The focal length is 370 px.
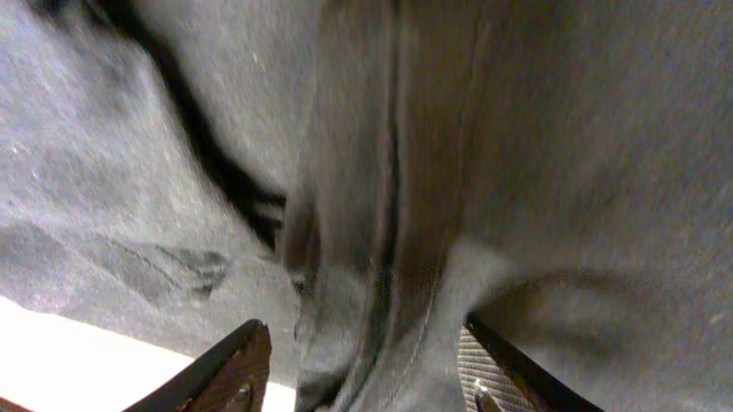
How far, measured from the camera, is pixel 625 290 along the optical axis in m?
0.086

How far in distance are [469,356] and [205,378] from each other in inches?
2.31

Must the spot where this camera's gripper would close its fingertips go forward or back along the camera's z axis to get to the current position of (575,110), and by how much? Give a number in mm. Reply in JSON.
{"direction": "back", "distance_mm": 23}

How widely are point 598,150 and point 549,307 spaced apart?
41mm

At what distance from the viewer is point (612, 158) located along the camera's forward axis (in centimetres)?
7.5

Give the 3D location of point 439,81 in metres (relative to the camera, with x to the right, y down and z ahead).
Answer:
(0.015, -0.024, 0.073)

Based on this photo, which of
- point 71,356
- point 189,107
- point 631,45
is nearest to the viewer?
point 631,45

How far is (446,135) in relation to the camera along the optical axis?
0.258 ft

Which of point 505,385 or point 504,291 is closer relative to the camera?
point 505,385

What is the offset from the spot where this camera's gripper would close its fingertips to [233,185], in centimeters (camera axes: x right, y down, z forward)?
(-3.4, -4.0, 0.3)

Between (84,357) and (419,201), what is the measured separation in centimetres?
21.9

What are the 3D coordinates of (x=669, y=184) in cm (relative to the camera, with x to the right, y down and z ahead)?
(6.2, -0.4, 7.4)

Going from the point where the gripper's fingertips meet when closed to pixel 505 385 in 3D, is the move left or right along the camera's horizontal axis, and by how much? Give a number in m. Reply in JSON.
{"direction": "right", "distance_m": 0.026}

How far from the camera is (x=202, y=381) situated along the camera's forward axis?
0.061 m

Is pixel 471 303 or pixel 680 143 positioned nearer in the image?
pixel 680 143

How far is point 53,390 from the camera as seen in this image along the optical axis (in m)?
0.239

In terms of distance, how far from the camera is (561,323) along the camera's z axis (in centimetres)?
9.4

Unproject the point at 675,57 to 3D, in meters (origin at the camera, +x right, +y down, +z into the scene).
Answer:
(0.054, -0.026, 0.064)

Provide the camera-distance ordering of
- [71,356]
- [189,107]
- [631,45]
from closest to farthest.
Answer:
[631,45] < [189,107] < [71,356]

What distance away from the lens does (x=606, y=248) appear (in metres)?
0.083

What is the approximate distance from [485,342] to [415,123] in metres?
0.048

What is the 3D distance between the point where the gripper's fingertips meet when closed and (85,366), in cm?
20.1

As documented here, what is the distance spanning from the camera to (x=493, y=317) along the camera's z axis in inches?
3.89

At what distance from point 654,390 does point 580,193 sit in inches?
2.45

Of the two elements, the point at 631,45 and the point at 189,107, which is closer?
the point at 631,45

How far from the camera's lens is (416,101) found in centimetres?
7.5

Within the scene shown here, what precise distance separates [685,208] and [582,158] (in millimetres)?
23
